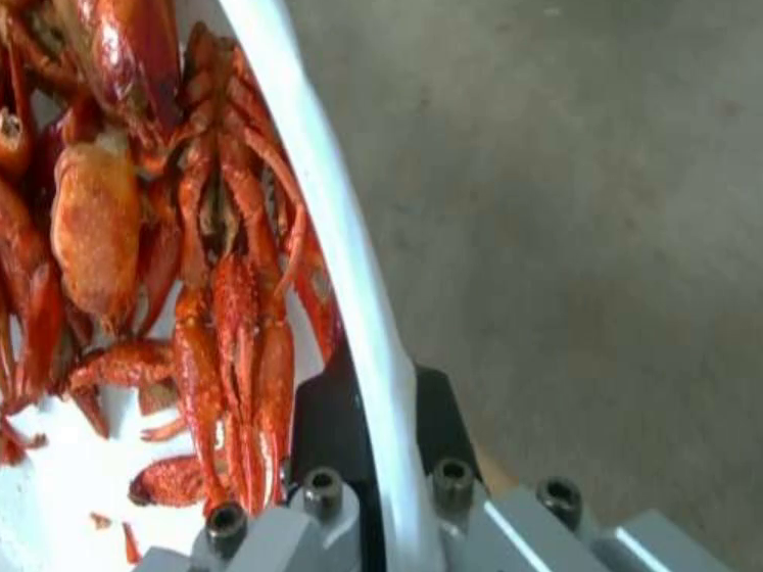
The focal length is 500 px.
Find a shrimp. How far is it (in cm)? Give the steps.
Location: (88, 209)
Edges: (51, 228), (139, 236)
Apparent size = sqrt((139 - 51)^2 + (236 - 228)^2) = 88 px
Real size ≈ 2.2 cm
Distance = focal length * real size / apparent size = 500 * 2.2 / 88 = 12.5 cm
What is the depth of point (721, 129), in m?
0.732
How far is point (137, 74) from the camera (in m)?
0.121
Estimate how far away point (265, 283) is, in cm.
14.0
